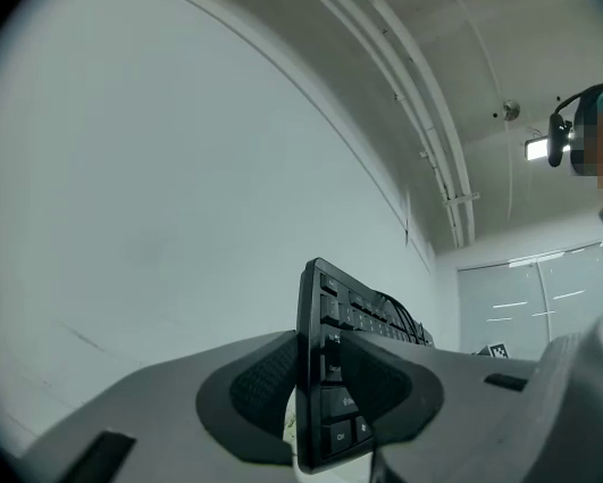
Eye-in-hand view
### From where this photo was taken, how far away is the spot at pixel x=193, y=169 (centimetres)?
37.1 cm

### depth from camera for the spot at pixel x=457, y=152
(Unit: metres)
1.042 m

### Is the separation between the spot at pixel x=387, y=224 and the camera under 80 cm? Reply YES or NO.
NO

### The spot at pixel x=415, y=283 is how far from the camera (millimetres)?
1225 mm

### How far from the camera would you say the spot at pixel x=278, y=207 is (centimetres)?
51.4 cm

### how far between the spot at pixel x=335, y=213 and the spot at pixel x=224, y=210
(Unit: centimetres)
43.7 cm

